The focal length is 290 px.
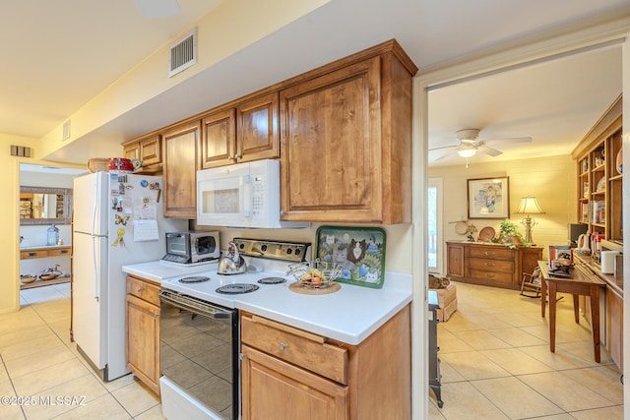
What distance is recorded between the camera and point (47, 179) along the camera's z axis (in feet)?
18.3

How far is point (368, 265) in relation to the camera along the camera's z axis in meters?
1.75

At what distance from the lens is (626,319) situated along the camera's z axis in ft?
3.82

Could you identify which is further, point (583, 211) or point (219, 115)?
point (583, 211)

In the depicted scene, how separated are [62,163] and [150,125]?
9.48ft

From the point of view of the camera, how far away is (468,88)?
90.5 inches

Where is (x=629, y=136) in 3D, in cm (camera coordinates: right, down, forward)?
(122, -29, 112)

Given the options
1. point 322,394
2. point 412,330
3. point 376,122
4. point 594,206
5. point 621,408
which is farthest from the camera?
point 594,206

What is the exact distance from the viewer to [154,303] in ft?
6.63

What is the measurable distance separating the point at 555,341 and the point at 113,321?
4.03m

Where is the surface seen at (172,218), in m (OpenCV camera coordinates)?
(-1.31, 0.08, 2.66)

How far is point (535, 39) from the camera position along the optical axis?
1.30 metres

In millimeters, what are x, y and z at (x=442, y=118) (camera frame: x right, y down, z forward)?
(1326, -952, 3012)

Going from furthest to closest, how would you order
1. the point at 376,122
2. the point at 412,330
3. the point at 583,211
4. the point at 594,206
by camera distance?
the point at 583,211 → the point at 594,206 → the point at 412,330 → the point at 376,122

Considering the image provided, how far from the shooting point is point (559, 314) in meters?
3.64

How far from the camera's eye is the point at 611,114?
2691 mm

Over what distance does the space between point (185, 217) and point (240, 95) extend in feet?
3.58

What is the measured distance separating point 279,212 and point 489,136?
3.30m

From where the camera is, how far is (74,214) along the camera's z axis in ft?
8.95

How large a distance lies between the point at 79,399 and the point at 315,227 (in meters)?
2.07

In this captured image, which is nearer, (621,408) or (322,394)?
(322,394)

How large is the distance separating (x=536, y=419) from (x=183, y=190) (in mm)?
2957

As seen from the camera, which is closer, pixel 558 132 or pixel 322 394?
pixel 322 394
